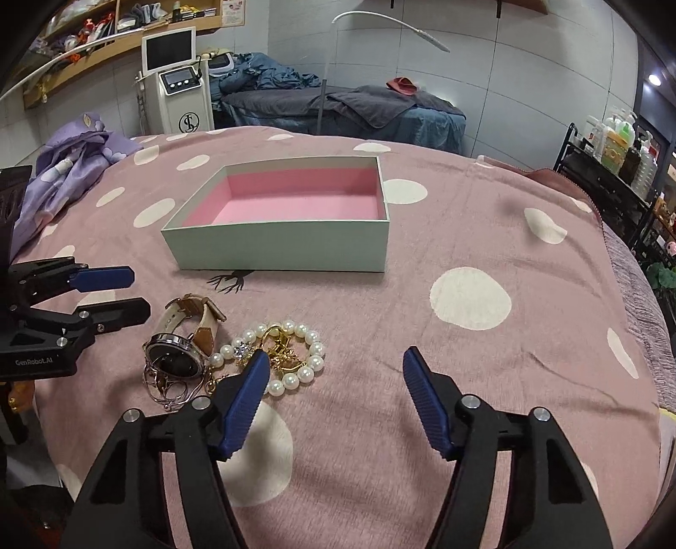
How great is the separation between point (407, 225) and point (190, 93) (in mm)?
1534

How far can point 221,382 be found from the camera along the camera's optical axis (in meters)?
0.085

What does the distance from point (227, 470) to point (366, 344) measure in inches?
4.43

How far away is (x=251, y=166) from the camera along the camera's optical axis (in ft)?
0.952

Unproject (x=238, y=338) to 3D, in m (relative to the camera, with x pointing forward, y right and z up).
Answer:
(0.163, -0.067, -0.036)

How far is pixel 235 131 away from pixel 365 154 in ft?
1.147

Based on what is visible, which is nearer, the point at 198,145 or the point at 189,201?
the point at 189,201

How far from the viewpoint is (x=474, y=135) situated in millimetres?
1051

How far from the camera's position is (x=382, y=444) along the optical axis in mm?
112

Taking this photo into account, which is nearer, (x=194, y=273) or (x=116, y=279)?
(x=116, y=279)

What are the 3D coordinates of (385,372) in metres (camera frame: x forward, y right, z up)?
(0.145, 0.028, -0.052)

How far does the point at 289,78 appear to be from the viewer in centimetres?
131.1

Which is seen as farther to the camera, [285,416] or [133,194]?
[133,194]

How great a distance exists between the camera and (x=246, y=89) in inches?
56.61

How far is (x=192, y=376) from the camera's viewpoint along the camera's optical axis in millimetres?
141

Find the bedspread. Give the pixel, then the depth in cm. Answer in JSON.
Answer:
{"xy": [507, 236], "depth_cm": 23.3}

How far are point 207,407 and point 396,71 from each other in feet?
5.762

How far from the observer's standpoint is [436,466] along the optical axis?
9.9cm
